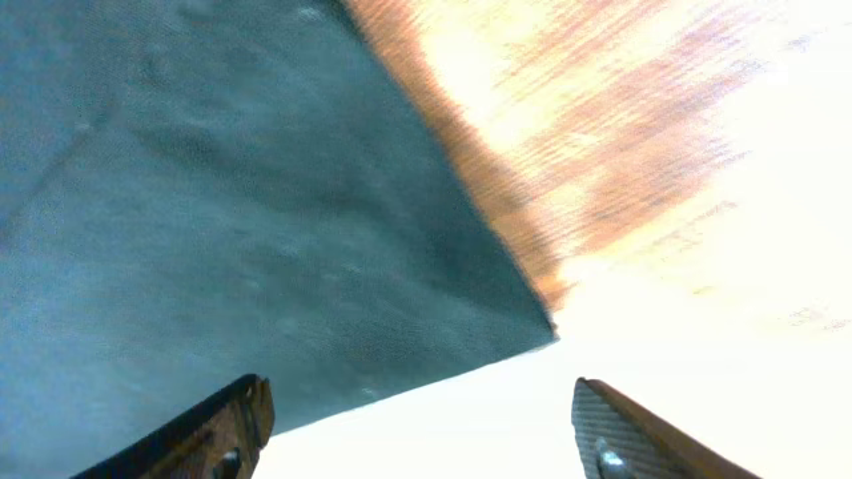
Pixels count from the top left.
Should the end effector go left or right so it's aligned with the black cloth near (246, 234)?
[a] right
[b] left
b
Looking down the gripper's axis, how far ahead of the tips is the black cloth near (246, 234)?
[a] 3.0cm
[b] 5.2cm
b
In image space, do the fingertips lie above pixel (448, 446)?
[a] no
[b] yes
b
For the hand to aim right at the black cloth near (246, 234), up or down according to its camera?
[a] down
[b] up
b
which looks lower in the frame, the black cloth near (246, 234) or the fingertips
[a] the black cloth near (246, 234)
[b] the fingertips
b
